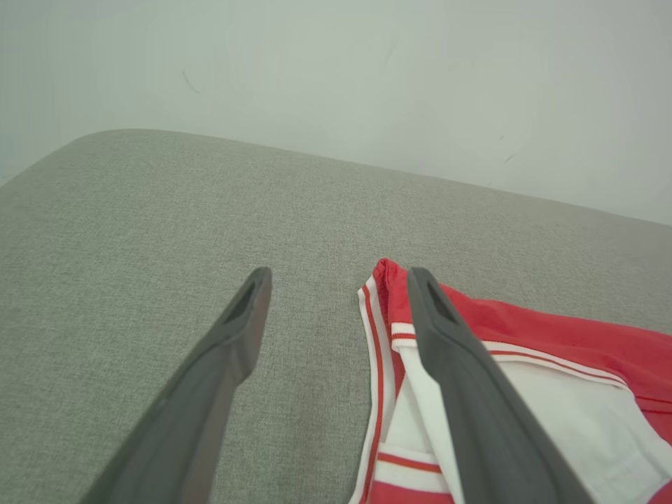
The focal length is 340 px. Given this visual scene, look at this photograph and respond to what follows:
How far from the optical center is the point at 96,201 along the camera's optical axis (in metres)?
0.286

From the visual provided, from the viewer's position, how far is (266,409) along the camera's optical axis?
0.183m

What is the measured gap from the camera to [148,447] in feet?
0.188

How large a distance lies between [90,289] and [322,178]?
0.241m

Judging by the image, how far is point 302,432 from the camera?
7.03 inches

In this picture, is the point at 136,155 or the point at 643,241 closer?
the point at 136,155

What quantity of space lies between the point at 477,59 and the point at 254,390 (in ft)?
1.848

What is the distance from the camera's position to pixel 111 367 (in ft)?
0.605

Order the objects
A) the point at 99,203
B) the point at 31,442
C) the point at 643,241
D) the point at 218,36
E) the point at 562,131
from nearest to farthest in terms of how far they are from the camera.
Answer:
1. the point at 31,442
2. the point at 99,203
3. the point at 643,241
4. the point at 218,36
5. the point at 562,131

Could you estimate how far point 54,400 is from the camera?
0.169 metres

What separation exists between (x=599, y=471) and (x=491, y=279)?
0.148 metres

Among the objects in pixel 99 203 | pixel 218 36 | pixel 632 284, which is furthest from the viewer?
pixel 218 36

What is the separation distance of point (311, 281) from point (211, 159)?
0.215 metres

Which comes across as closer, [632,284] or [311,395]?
[311,395]

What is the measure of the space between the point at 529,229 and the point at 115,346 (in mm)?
391

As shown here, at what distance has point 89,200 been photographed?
28.6 cm

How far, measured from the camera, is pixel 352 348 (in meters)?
0.216

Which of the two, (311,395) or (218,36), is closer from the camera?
(311,395)

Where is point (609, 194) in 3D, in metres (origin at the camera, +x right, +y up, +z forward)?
(0.538, 0.112, 0.655)

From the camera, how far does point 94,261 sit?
9.27 inches

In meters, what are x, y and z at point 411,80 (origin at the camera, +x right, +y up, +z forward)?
(0.121, 0.274, 0.534)

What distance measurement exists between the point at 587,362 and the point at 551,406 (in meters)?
0.057

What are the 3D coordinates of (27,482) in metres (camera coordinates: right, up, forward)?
(-0.138, -0.104, 0.145)
